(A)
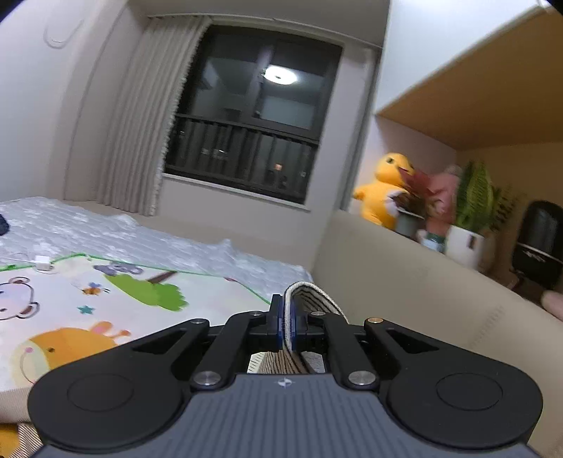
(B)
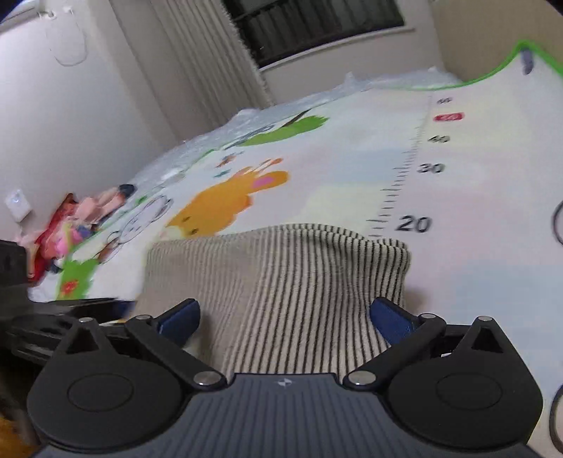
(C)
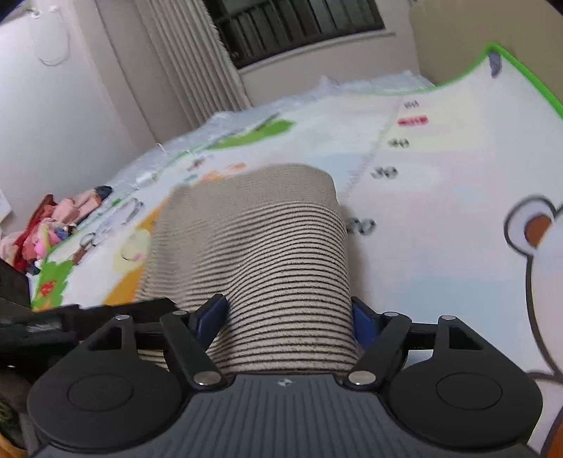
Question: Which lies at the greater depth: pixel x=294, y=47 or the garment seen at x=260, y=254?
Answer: pixel x=294, y=47

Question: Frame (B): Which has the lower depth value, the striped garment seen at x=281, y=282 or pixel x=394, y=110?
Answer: striped garment seen at x=281, y=282

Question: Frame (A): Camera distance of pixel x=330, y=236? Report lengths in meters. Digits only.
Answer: 1.18

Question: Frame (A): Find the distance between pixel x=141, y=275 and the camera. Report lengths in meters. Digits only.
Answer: 0.73

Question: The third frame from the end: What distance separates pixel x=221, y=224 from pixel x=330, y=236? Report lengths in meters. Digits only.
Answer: 1.19

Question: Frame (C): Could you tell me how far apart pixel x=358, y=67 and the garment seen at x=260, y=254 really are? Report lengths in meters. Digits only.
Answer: 2.01

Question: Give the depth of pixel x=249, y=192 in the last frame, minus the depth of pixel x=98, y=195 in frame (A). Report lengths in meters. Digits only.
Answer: -1.75

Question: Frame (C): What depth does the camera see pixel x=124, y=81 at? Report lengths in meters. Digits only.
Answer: 1.55

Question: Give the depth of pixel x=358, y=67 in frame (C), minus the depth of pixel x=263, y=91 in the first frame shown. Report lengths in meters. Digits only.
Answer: -0.44

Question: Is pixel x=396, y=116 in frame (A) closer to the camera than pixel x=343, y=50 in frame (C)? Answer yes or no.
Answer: Yes

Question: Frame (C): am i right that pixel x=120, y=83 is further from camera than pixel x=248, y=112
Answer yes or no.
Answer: Yes

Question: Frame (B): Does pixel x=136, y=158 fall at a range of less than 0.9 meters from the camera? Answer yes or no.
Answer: No

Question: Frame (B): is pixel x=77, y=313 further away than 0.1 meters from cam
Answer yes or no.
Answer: Yes

